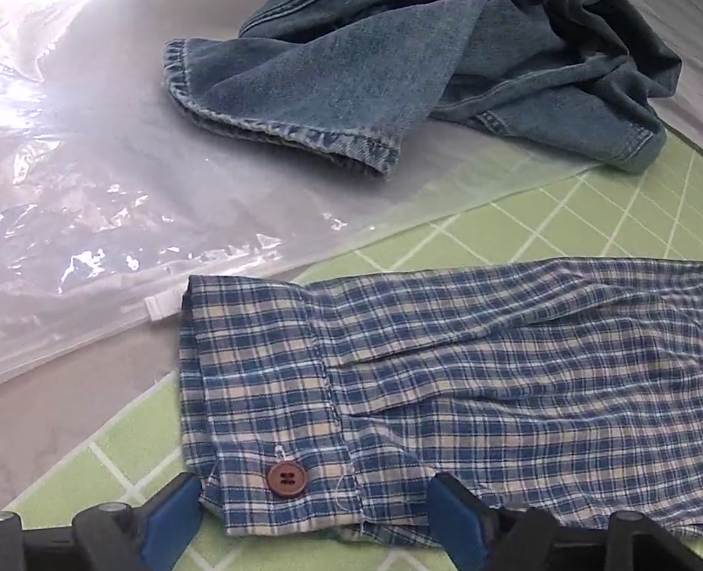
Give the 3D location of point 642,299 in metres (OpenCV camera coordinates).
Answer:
(0.152, 0.003, 0.239)

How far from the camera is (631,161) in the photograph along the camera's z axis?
34.1 cm

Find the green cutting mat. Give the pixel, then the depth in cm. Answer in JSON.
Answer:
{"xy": [558, 226], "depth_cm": 28.5}

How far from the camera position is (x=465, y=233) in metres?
0.261

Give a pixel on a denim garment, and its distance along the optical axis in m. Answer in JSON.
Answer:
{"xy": [441, 61], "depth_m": 0.275}

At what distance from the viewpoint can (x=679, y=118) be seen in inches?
18.18

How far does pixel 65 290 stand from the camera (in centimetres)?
17.8

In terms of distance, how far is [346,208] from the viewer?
0.826 feet

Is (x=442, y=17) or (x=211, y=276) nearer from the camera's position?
(x=211, y=276)

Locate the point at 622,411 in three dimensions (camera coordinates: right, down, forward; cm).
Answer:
(12.2, 5.2, 20.2)

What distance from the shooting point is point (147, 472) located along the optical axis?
0.152m

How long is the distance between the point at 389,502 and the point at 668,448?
14.4 cm

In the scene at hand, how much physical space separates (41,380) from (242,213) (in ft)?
0.378

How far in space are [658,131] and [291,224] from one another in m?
0.296

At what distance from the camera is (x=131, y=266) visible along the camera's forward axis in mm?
196

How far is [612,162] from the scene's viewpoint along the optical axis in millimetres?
344

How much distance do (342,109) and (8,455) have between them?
23.2 cm

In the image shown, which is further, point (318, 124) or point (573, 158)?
point (573, 158)

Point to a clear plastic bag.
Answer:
(27,171)

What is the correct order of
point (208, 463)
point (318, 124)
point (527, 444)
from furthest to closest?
1. point (318, 124)
2. point (527, 444)
3. point (208, 463)
